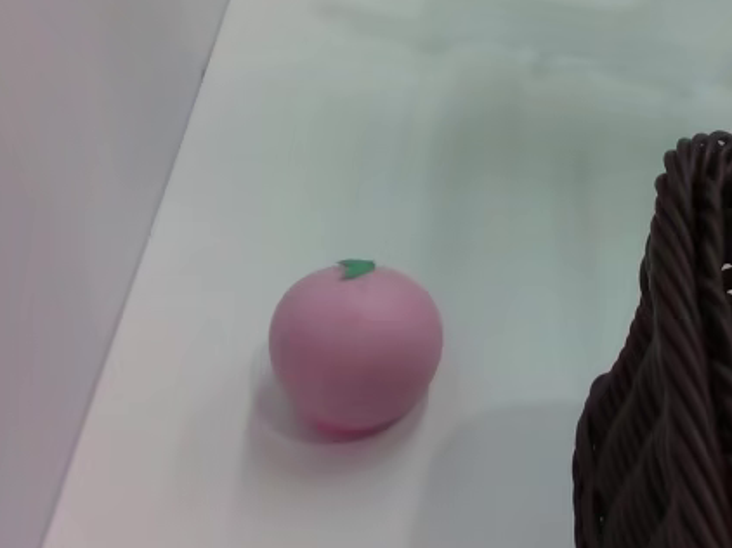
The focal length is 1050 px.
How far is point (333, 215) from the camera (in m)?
0.50
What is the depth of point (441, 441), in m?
0.40
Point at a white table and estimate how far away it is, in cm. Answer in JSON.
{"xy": [536, 110], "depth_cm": 56.5}
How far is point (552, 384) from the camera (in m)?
0.43
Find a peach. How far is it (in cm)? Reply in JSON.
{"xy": [354, 347], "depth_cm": 36.4}
